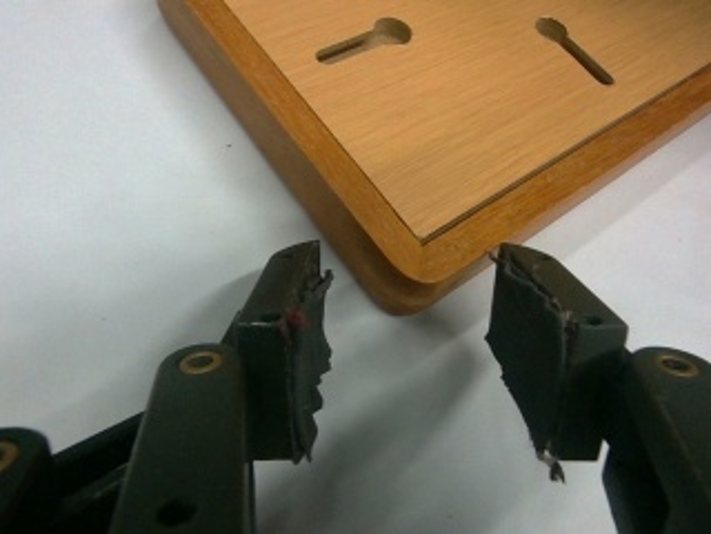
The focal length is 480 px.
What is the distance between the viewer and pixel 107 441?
61 millimetres

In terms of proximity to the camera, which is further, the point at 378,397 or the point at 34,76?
the point at 34,76

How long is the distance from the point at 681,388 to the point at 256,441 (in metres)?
0.057

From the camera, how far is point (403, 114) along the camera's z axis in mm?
115

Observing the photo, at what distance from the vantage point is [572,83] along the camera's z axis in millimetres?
129

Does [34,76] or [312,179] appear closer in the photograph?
[312,179]

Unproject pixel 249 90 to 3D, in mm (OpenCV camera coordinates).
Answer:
(-25, -42, 115)

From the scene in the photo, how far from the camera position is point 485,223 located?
0.106 m

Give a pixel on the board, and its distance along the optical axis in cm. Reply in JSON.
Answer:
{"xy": [469, 123], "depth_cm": 11.7}

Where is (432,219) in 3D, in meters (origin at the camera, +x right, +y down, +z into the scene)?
(0.016, -0.010, 0.104)

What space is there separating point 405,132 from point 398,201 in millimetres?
19

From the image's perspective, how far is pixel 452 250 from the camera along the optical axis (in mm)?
102

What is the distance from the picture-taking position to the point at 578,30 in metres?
0.140

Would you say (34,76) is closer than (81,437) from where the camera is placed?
No

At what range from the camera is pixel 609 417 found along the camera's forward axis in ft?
0.227

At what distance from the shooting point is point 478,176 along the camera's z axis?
110 mm

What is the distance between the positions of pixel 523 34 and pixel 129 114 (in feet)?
0.364
